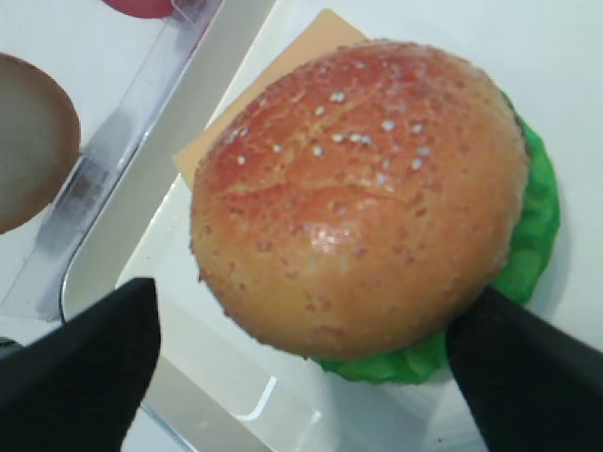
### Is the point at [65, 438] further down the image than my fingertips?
yes

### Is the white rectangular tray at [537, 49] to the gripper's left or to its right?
right

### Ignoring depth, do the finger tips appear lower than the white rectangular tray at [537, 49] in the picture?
yes

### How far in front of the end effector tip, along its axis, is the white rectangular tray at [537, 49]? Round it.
10 centimeters

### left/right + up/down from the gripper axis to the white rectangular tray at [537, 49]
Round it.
10 centimeters to the right; 6 centimeters up

